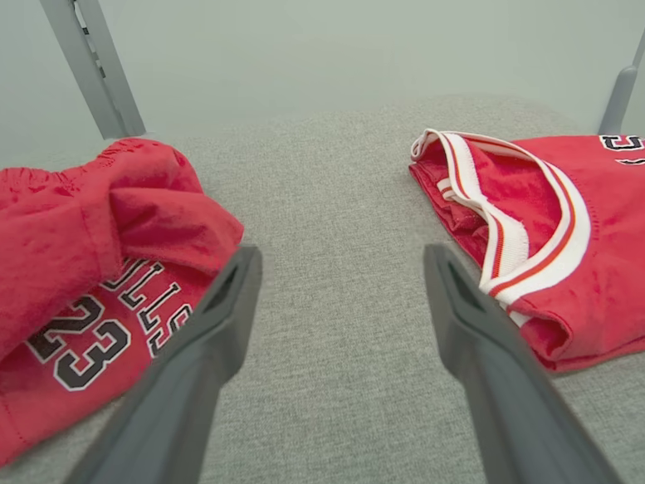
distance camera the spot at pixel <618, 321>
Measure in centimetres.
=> 18.0 cm
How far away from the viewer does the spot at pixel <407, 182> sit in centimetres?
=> 30.0 cm
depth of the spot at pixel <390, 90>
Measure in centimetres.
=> 73.1 cm
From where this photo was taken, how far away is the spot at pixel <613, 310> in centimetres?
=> 18.2 cm
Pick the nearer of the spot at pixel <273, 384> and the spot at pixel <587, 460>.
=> The spot at pixel <587, 460>
